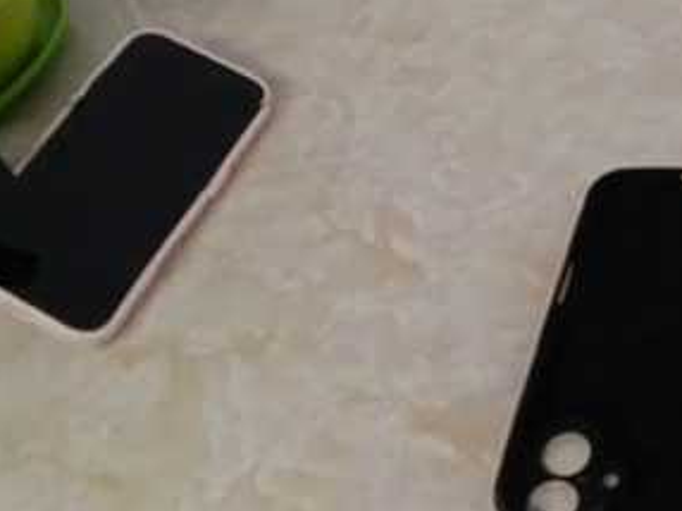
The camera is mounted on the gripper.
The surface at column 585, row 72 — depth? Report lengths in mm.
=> 495mm.
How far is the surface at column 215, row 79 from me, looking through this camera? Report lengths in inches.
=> 21.9in.
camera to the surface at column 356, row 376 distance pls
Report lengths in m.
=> 0.427m.
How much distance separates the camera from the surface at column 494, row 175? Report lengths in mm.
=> 472mm.
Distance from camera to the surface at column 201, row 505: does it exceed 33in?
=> No.
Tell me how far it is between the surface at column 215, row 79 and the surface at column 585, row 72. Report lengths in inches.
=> 6.7in.
